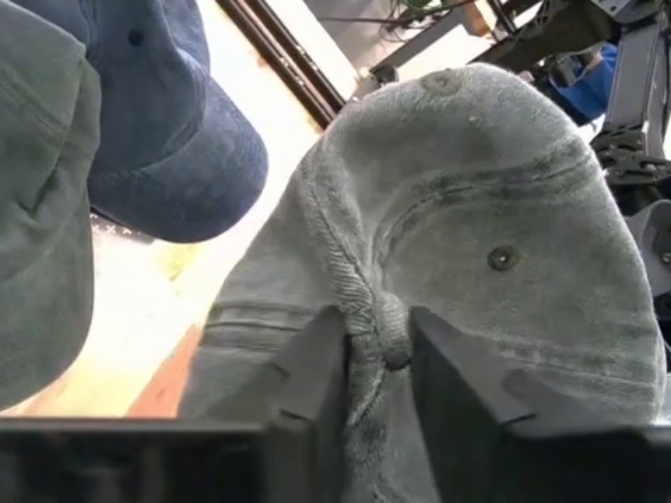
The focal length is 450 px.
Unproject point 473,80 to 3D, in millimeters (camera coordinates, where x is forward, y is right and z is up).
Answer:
(109, 33, 41)

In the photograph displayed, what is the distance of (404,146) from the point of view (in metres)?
0.116

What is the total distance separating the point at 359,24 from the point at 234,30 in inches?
79.88

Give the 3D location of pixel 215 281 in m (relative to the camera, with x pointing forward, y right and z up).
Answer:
(0.536, -0.142, -0.036)

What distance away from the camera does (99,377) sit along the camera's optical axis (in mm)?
422

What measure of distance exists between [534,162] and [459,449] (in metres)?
0.070

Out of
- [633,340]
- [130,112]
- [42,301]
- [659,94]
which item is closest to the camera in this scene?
[633,340]

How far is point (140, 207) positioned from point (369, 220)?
0.245m

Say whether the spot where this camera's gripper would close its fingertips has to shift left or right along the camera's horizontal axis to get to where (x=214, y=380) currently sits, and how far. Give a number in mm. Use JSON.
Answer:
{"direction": "left", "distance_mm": 39}

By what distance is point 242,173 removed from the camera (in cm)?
36.3

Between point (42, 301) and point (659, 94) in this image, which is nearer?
point (42, 301)

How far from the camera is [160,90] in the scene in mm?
285

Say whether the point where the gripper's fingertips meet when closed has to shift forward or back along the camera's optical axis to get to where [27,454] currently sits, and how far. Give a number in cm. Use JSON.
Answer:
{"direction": "back", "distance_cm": 7.5}

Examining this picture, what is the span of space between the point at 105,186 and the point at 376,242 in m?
0.244

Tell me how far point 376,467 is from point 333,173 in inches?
2.73

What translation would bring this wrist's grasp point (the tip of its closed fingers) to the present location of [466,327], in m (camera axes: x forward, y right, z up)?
(0.008, 0.024, 0.000)

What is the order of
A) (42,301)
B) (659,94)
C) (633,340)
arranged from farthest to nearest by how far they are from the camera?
1. (659,94)
2. (42,301)
3. (633,340)

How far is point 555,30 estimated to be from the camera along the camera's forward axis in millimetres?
523

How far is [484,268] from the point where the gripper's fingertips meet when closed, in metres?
0.035

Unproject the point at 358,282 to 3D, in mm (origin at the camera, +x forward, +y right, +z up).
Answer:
(104, 5, -7)

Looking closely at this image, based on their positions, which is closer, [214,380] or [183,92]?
[214,380]

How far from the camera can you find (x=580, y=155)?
108mm

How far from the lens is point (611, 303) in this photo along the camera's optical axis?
112 mm

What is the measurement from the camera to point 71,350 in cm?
27.9

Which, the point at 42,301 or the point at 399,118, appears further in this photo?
the point at 42,301

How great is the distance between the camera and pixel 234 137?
0.359 meters
